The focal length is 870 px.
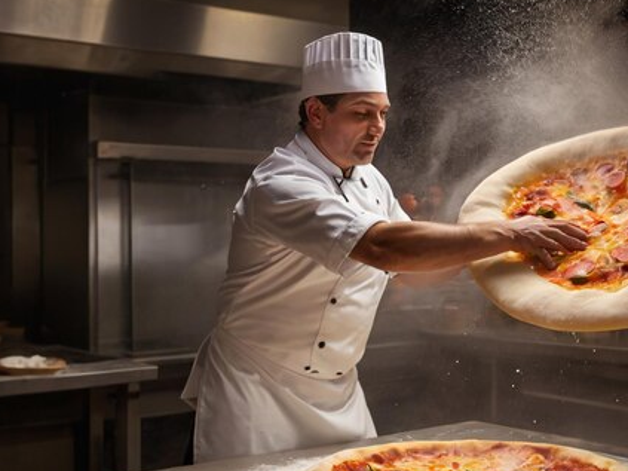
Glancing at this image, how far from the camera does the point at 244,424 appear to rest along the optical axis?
7.19ft

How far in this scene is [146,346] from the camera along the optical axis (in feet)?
13.5

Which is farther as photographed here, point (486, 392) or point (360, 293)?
point (486, 392)

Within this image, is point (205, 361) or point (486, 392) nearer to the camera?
point (205, 361)

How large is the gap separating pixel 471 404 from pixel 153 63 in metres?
2.46

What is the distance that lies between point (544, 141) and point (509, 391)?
1.49m

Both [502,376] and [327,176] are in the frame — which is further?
[502,376]

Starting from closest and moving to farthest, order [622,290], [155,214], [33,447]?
[622,290] → [33,447] → [155,214]

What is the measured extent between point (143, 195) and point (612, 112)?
7.83ft

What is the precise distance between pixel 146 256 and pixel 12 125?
1.04m

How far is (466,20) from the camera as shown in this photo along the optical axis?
383cm

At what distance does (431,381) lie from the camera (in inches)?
183

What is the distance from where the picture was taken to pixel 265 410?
2199mm

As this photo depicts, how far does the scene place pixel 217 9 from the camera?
3628mm

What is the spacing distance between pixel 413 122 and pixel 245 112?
0.88m

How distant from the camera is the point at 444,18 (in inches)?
158

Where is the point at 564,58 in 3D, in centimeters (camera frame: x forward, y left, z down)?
(331, -97, -68)

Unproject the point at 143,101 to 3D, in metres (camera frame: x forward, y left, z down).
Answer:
(4.27, 0.84, -0.66)

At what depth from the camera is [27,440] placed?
3.51m

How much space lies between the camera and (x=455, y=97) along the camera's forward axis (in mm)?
4063

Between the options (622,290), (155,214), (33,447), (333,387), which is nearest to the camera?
(622,290)

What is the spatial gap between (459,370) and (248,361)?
2.64 meters

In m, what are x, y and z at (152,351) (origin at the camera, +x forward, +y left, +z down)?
(4.09, 0.76, 0.54)
